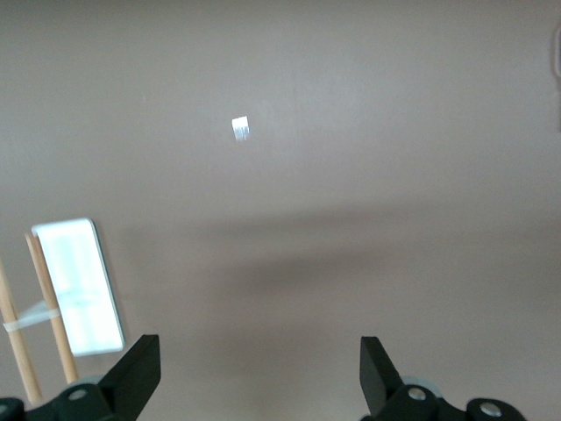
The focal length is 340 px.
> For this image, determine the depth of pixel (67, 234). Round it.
58 cm
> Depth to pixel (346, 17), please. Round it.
51 cm
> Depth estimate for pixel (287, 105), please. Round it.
53 cm
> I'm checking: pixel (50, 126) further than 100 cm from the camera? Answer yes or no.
No
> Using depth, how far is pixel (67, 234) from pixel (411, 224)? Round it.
58 cm
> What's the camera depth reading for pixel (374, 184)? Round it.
55 cm
